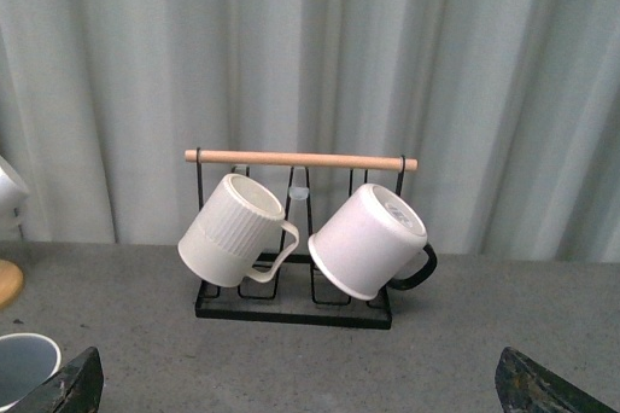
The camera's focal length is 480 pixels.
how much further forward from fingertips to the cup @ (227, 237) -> 13.7 inches along the approach axis.
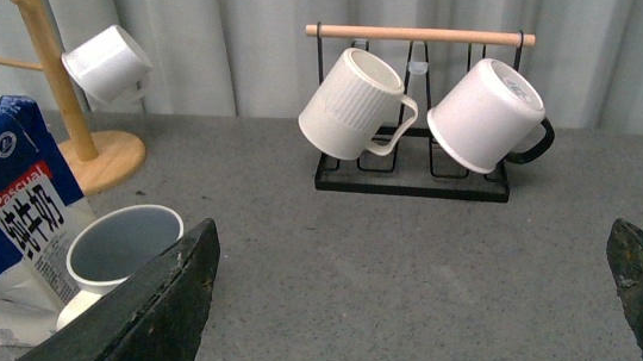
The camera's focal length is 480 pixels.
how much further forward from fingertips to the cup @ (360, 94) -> 13.7 inches along the approach axis.
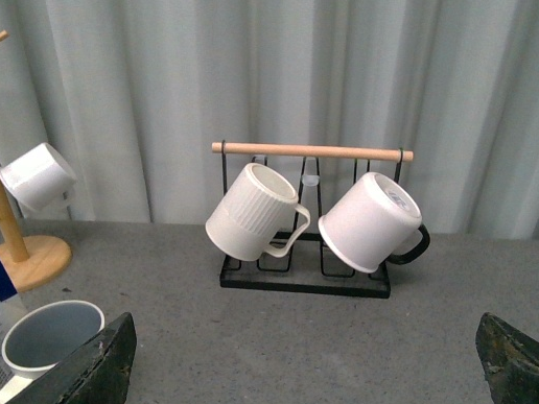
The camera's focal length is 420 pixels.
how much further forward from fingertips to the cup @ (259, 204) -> 13.7 inches along the approach axis.
